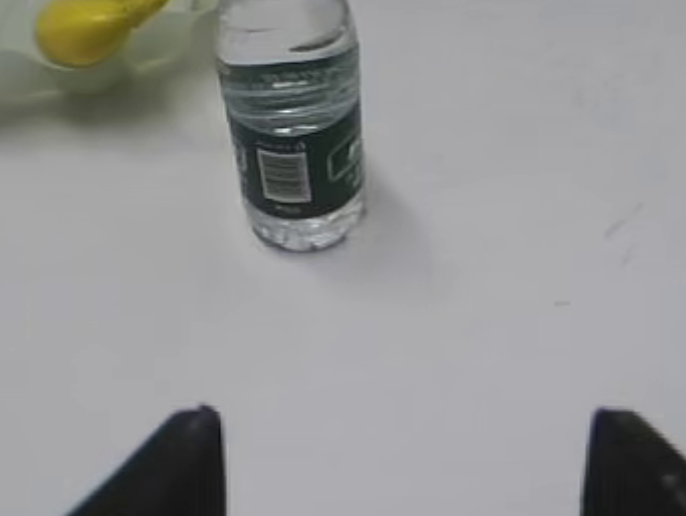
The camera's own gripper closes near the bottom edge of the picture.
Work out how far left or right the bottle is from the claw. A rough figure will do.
Left by 0.04 m.
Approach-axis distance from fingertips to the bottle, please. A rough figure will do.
0.28 m.
